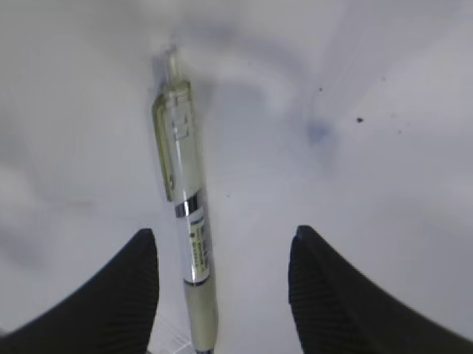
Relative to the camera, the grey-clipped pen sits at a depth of 13.7 centimetres.
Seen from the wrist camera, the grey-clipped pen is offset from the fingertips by 1.6 centimetres to the left.
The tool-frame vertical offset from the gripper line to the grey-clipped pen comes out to 3.3 centimetres up.
